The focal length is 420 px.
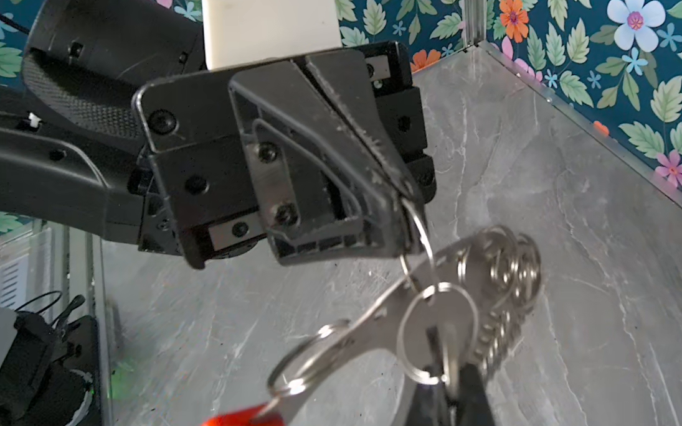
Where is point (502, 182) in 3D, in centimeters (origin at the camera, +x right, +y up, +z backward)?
(24.1, 4.1, -58.9)

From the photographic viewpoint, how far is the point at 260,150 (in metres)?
0.142

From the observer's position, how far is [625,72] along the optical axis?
514 mm

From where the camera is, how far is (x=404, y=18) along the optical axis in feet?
2.531

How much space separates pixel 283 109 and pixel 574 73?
2.146 feet

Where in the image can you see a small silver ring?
[413,215]

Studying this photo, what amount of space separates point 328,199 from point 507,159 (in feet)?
1.764

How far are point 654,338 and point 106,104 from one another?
0.524 metres

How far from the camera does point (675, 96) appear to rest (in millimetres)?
456

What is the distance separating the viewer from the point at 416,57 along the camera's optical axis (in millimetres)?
840

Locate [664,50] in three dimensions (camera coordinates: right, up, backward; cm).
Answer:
(41.3, 19.3, -44.1)

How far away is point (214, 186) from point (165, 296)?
51.6 cm

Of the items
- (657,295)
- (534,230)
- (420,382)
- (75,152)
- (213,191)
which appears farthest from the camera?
(534,230)

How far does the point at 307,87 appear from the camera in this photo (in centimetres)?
13.7

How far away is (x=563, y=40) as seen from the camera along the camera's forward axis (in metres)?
0.601

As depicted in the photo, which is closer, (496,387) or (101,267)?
(496,387)

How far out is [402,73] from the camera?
7.10 inches

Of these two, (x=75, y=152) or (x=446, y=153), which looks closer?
(x=75, y=152)
